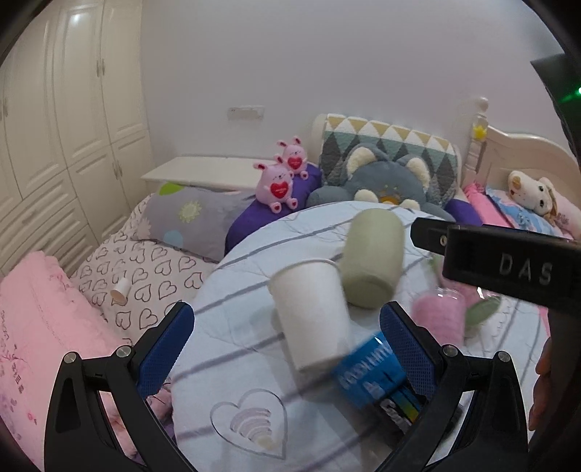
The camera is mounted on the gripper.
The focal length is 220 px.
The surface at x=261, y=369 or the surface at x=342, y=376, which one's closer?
surface at x=342, y=376

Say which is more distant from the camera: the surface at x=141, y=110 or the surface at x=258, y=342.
surface at x=141, y=110

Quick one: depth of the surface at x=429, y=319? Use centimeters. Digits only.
16.6

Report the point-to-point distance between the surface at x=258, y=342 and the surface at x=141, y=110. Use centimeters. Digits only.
189.7

